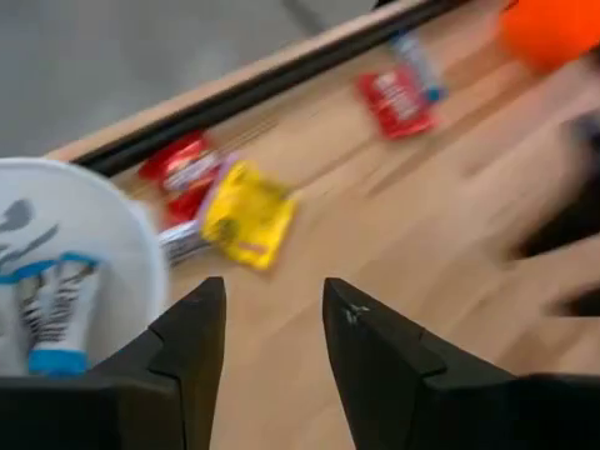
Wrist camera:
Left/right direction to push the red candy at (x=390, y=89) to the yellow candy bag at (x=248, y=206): left.
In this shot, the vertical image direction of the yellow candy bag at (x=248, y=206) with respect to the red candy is down.
